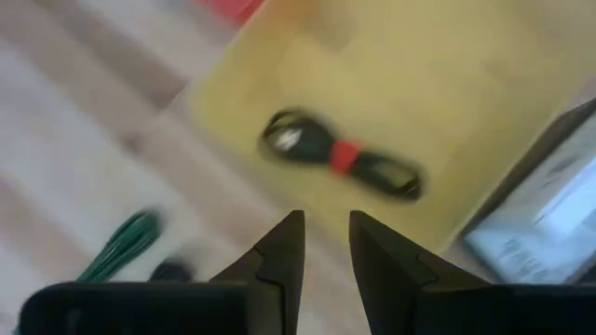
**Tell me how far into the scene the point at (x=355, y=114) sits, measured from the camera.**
about 254 mm

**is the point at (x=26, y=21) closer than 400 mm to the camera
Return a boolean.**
true

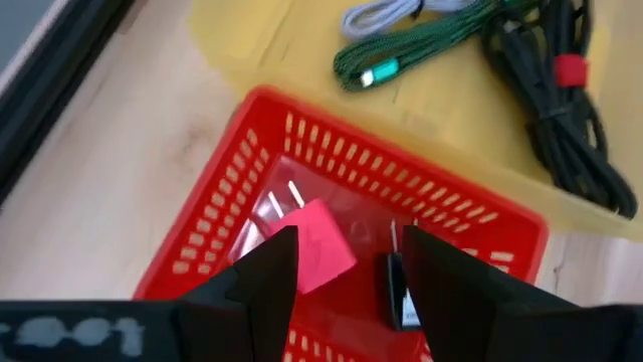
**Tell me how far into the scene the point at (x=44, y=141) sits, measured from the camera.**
about 192 mm

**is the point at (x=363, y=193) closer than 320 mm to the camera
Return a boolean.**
true

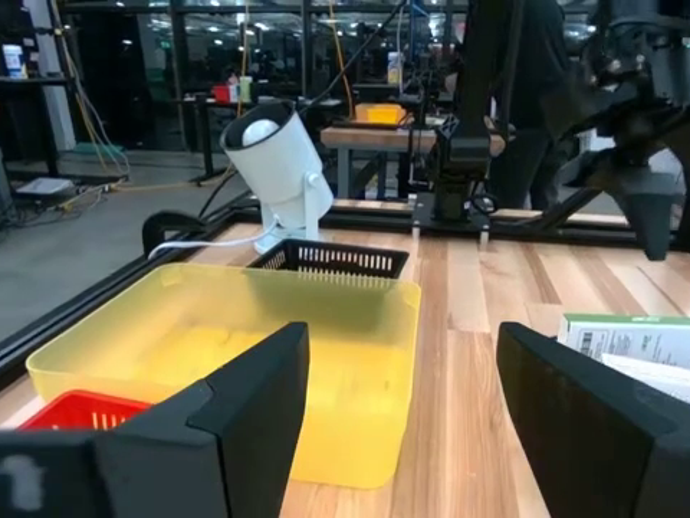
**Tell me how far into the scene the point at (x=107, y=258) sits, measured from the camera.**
about 3243 mm

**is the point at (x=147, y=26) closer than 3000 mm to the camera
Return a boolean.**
false

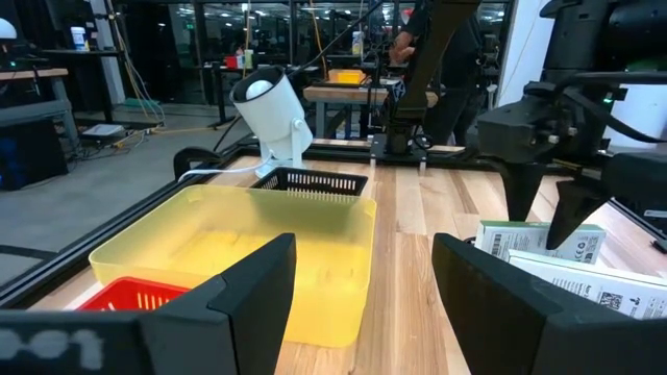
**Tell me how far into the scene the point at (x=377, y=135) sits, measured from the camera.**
about 912 mm

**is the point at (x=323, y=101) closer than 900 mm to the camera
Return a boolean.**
false

